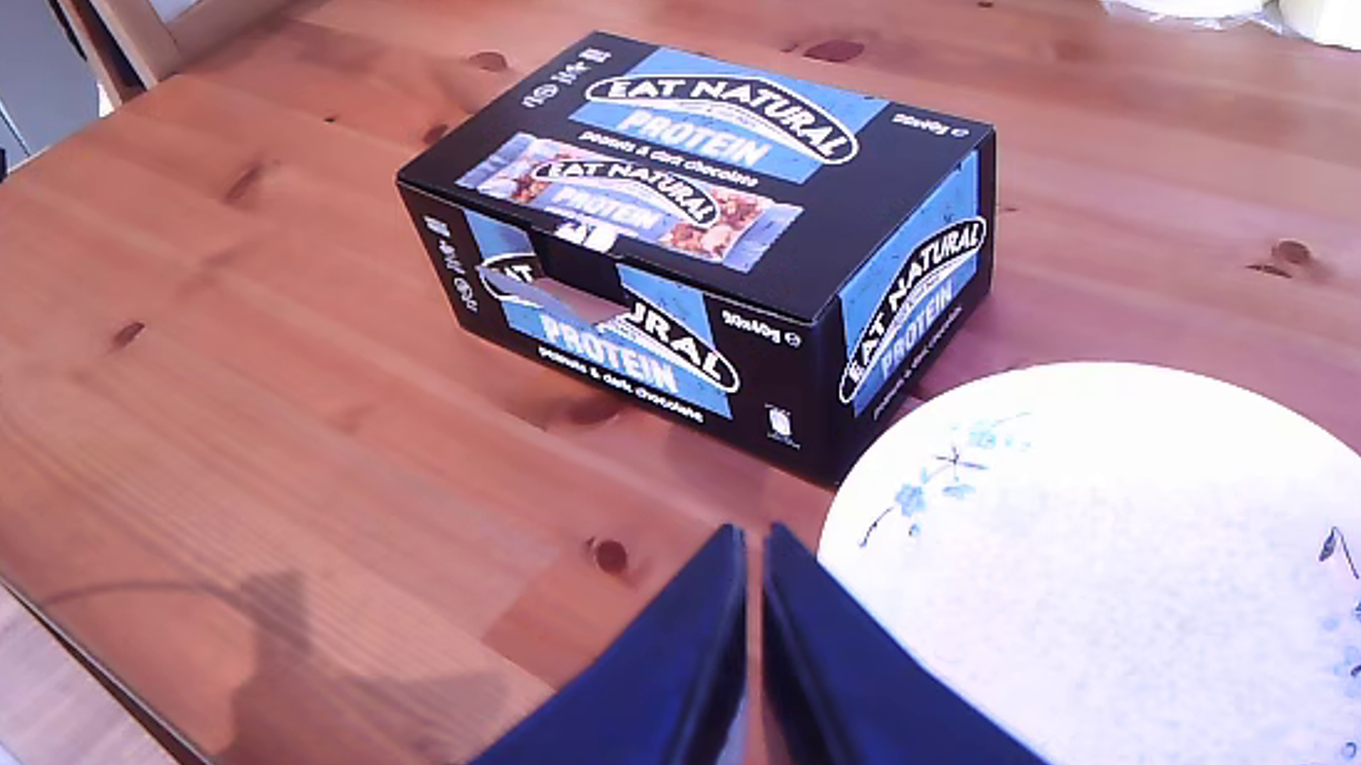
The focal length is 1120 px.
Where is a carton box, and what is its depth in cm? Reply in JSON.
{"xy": [743, 249], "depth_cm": 42.9}
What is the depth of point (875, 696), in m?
0.090
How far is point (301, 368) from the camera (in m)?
0.567
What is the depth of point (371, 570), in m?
0.461
